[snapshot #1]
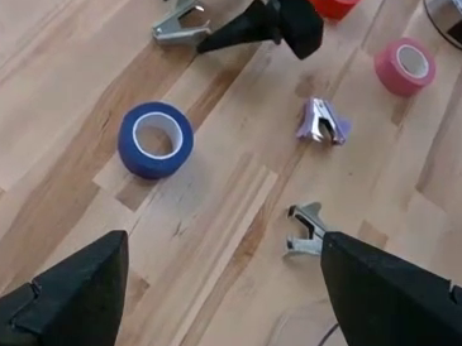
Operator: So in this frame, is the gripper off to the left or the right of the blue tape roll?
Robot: Right.
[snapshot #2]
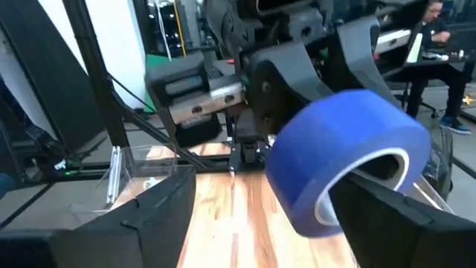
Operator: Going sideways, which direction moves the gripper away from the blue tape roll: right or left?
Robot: Left.
